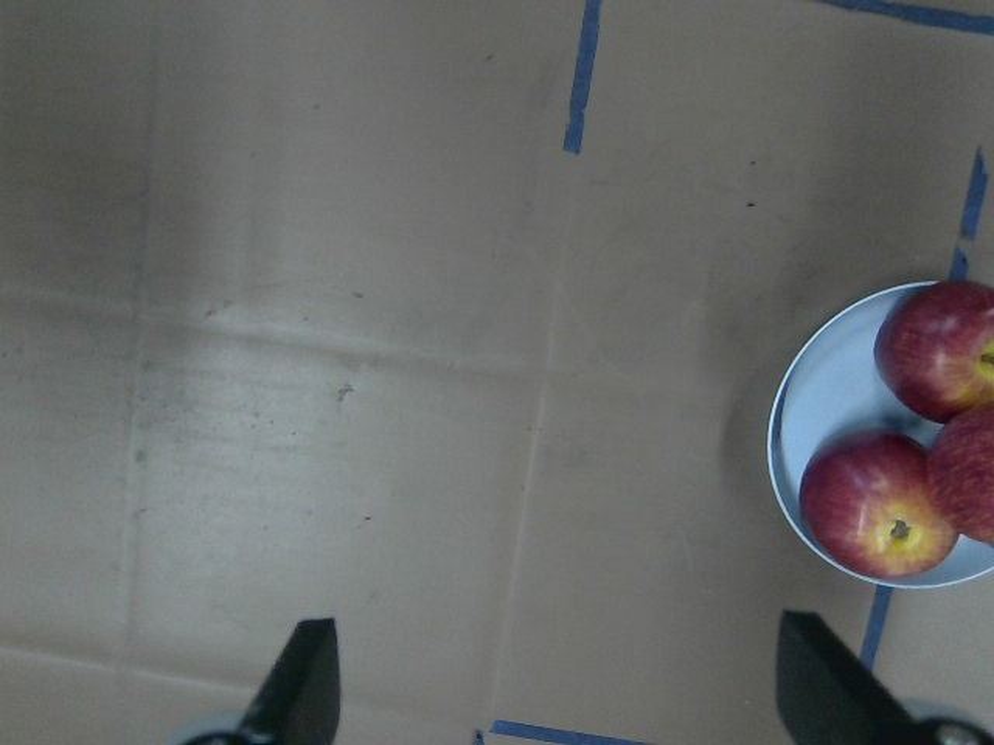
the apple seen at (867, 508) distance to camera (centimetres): 38
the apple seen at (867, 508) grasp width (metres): 0.06
